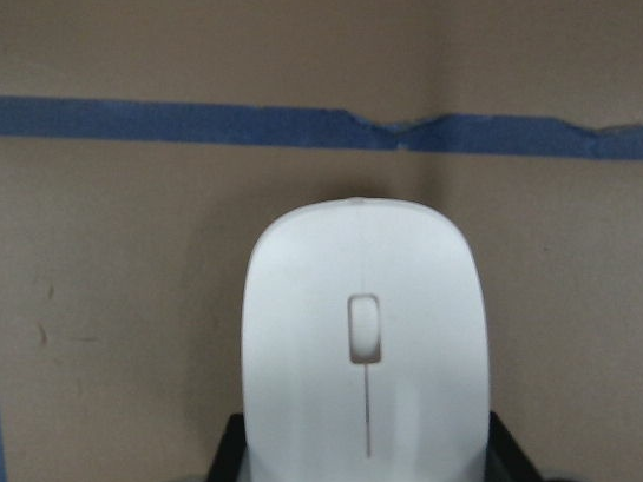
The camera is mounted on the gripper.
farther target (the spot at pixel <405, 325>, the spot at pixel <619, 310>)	spot at pixel <619, 310>
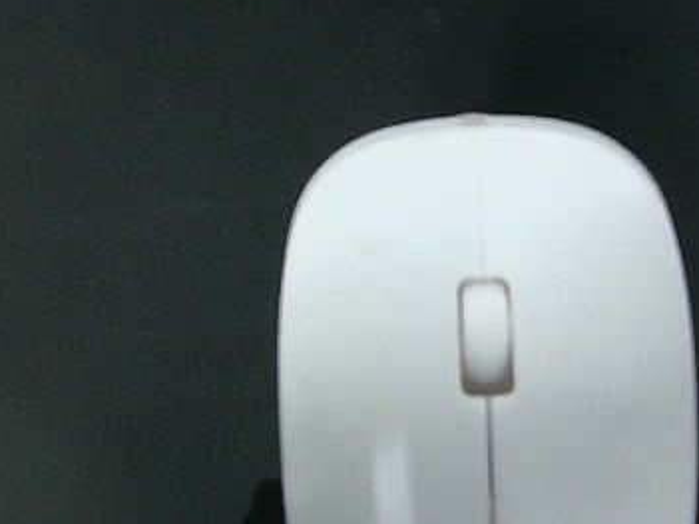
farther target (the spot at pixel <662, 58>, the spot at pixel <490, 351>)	spot at pixel <662, 58>
